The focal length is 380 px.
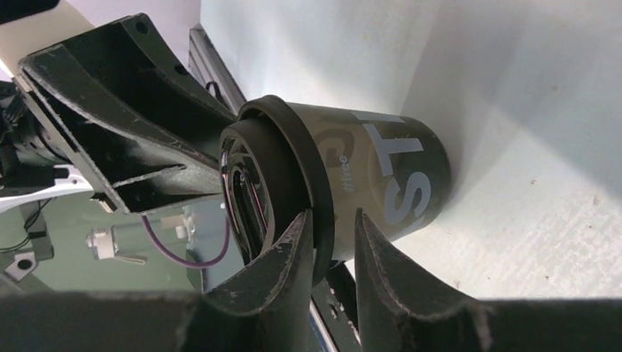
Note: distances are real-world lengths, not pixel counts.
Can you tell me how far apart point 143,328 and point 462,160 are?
0.192 meters

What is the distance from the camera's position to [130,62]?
0.234 metres

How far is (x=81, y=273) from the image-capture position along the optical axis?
973 millimetres

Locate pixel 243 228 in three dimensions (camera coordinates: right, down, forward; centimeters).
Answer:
(-3.3, 2.6, 19.2)

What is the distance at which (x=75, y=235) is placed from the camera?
89.5 centimetres

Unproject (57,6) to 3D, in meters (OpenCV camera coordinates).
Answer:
(-0.146, -0.098, 0.229)

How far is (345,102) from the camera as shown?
0.954 ft

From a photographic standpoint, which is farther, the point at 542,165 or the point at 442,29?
the point at 442,29

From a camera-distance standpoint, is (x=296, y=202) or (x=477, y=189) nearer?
(x=296, y=202)

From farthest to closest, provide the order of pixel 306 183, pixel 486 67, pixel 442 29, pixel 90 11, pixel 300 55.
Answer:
pixel 90 11 → pixel 300 55 → pixel 442 29 → pixel 486 67 → pixel 306 183

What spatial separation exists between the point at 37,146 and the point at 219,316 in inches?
11.39

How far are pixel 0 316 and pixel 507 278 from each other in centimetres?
19.5

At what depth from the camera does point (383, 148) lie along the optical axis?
177 mm

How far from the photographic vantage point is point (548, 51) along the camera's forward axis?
0.151 m

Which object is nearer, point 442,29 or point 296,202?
point 296,202

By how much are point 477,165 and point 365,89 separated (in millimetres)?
106

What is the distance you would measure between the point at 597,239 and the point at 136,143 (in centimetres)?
22.8

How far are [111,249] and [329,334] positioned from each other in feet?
2.034

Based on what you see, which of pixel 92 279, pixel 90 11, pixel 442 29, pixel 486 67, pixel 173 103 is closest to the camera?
pixel 486 67

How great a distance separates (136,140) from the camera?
206mm

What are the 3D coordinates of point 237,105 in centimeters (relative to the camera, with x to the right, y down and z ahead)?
(-9.5, -9.3, 51.0)

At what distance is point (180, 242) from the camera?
92.7 cm

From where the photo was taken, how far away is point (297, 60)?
356 mm
